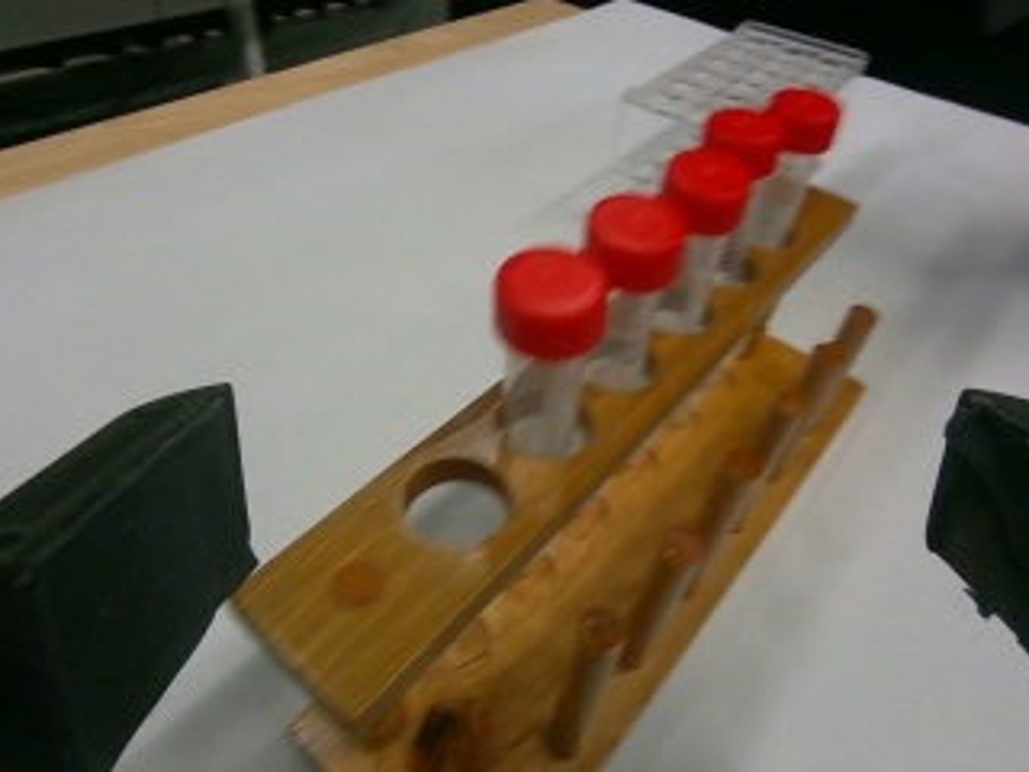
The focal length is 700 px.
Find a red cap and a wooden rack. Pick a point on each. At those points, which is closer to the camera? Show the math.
Red cap: pixel (551, 281), depth ≈ 12.8 cm
Wooden rack: pixel (483, 654), depth ≈ 19.5 cm
Comparison: 12.8 < 19.5
Closer: red cap
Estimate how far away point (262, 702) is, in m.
0.195
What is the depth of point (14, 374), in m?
0.277
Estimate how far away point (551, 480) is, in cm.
15.1
